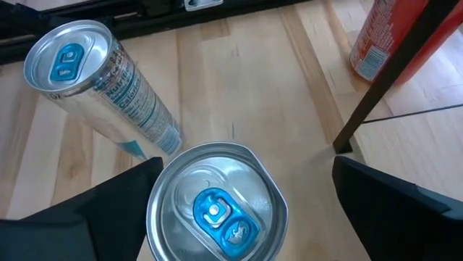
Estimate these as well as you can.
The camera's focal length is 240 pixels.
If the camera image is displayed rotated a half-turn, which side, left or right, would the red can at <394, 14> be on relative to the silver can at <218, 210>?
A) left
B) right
A) left

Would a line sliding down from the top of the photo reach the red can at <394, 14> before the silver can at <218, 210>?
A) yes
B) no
A) yes

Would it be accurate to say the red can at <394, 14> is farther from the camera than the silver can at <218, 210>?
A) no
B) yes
B) yes

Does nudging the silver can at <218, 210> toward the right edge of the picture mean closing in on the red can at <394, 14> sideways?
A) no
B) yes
B) yes

